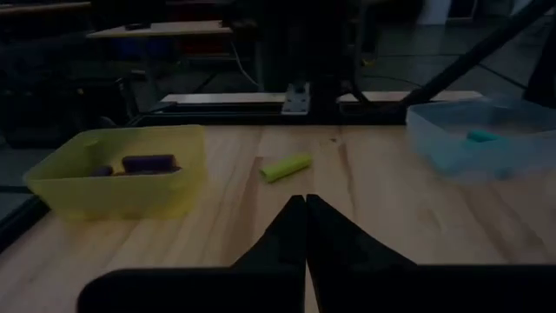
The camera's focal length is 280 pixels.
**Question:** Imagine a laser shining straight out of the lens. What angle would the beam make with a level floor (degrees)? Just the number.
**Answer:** 33

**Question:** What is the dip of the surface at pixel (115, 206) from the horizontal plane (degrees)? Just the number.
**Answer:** 85

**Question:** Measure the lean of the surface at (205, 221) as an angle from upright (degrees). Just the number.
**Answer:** 90

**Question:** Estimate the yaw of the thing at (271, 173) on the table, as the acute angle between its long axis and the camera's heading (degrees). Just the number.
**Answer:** 60

